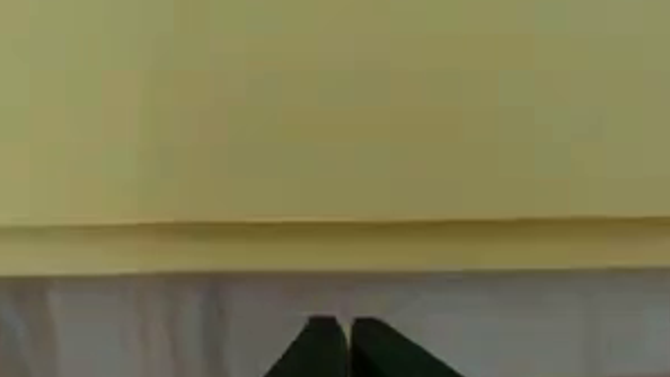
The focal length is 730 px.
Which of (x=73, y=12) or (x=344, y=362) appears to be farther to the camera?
(x=73, y=12)

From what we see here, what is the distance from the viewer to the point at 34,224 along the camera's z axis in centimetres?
12.1

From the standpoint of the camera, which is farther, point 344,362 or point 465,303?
point 465,303

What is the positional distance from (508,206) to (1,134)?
87 millimetres

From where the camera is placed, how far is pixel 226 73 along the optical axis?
0.12m

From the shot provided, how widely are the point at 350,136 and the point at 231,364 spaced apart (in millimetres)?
45

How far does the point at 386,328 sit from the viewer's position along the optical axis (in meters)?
0.10

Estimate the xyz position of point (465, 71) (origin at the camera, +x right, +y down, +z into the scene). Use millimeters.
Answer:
(22, -20, 127)

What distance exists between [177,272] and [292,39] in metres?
0.04

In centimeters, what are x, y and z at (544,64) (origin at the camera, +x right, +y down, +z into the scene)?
(3.6, -2.1, 12.8)

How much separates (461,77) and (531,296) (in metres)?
0.04

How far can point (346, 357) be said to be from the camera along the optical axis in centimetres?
8.9

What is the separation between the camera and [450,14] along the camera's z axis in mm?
126

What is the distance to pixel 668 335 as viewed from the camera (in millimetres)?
136

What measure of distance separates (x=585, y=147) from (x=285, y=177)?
0.05 meters

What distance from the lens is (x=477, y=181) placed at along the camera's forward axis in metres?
0.13

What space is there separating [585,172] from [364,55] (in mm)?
43

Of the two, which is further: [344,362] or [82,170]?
[82,170]

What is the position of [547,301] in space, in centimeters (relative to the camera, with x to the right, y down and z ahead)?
(3.8, 2.0, 13.3)

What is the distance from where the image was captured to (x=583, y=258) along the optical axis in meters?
0.13

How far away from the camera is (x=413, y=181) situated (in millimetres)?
127
